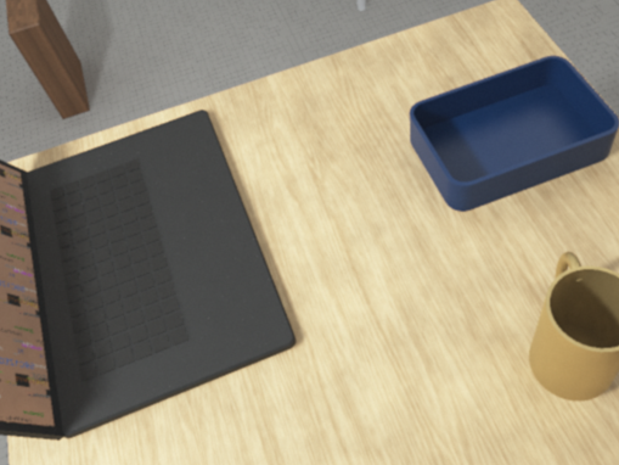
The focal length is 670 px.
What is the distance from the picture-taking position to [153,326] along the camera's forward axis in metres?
0.694

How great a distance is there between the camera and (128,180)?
0.811 metres

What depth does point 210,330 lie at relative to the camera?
684mm

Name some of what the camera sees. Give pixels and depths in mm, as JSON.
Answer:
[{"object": "mug", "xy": [589, 320], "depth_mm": 623}, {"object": "laptop", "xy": [24, 279], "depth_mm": 727}, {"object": "tray", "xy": [511, 132], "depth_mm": 782}]

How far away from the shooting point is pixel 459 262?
0.700m

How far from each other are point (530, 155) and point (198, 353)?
0.427 metres

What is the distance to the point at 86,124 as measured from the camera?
2114 millimetres

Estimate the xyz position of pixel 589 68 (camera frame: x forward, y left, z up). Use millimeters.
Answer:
(1952, -826, 483)

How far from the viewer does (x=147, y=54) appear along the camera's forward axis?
226.4 cm

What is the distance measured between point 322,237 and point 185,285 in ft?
0.514

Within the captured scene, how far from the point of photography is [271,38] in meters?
2.222

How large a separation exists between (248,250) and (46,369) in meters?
0.234

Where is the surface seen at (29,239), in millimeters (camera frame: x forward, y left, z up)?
(773, 319, -7)

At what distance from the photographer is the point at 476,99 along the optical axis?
79.3 cm
